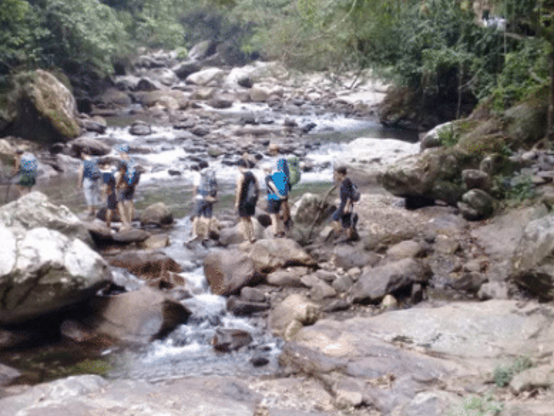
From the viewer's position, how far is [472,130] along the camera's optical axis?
1618 centimetres

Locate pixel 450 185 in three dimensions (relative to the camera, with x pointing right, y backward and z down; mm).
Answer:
(2989, -13877, -383)

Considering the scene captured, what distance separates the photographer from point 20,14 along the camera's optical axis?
23741 mm

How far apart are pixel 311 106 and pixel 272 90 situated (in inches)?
159

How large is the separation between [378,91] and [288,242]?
21544mm

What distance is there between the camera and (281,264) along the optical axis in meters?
11.7

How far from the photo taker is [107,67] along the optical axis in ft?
94.6

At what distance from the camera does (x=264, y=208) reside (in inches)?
608

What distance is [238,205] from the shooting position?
1277 centimetres

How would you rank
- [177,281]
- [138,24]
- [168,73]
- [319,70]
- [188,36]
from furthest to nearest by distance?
[188,36]
[168,73]
[138,24]
[319,70]
[177,281]

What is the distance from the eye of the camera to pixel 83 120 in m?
26.0

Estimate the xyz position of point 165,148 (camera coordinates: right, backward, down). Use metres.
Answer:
(-3.28, -23.34, -1.74)

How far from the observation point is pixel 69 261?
970 cm

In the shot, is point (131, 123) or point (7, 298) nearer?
point (7, 298)

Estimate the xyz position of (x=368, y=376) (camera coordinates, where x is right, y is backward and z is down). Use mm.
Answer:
(886, -7849, 1647)

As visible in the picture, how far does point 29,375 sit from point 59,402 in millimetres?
2244

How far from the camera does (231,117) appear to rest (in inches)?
1183

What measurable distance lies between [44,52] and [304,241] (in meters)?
17.7

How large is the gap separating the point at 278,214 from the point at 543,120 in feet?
17.4

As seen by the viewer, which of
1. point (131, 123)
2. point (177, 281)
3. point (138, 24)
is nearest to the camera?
point (177, 281)

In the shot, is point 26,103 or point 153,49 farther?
point 153,49

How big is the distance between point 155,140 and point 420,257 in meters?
14.7

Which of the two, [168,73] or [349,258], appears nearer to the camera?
[349,258]
